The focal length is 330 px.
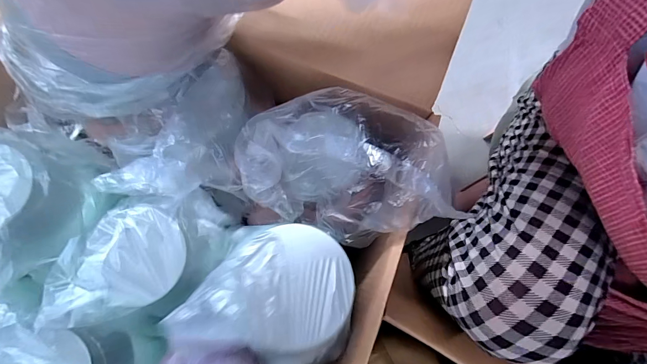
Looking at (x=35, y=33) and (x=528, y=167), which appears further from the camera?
(x=528, y=167)

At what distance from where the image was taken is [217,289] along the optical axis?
247 mm

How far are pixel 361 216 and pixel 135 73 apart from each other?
0.249 metres

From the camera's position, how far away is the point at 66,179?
376 mm

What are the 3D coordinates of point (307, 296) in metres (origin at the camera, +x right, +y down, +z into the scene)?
(-0.013, 0.093, 0.264)

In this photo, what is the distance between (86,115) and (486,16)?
1133 mm

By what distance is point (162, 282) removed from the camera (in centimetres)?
32.0

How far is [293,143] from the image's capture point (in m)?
0.325

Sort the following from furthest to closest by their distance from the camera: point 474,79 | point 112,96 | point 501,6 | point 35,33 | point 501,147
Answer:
point 501,6
point 474,79
point 501,147
point 112,96
point 35,33

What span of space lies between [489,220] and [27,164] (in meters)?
0.481

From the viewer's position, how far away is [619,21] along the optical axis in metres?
0.194

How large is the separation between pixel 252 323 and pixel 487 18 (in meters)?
1.165

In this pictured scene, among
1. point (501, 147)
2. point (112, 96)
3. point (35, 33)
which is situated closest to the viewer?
point (35, 33)

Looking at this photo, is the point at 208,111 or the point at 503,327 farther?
the point at 208,111

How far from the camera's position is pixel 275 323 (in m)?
0.251

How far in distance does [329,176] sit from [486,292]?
6.66 inches

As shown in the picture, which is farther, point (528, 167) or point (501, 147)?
point (501, 147)

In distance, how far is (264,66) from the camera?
0.421m

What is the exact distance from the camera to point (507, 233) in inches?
11.45

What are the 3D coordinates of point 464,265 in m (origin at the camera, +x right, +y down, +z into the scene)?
(0.131, 0.078, 0.309)

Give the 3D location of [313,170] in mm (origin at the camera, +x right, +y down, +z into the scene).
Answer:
(-10, -11, 336)

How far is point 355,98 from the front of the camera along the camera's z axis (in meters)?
0.327

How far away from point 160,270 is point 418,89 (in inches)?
13.37
